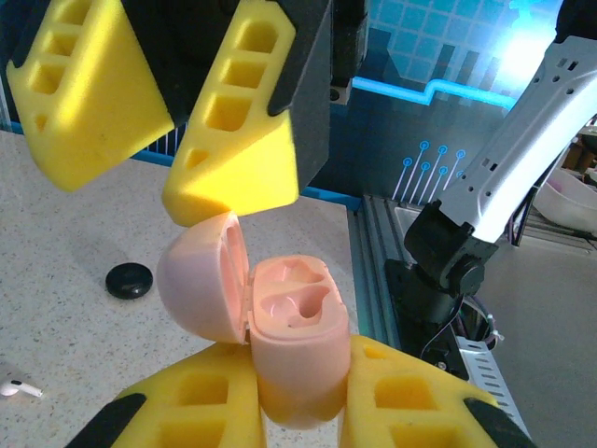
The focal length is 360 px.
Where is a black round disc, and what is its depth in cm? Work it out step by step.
Position in the image: (129, 280)
Opposite edges: (129, 262), (129, 300)
Apparent size = 300 - 262 = 38 px
Physical size ≈ 4.4 cm
Distance from the camera = focal length * physical size / apparent size = 360 * 4.4 / 38 = 41.7 cm
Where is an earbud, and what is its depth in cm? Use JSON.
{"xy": [19, 385], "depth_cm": 29.0}
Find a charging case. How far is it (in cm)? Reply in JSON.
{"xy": [291, 350], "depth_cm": 6.4}
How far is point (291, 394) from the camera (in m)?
0.067
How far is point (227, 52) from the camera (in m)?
0.096
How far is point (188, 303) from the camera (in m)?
0.066
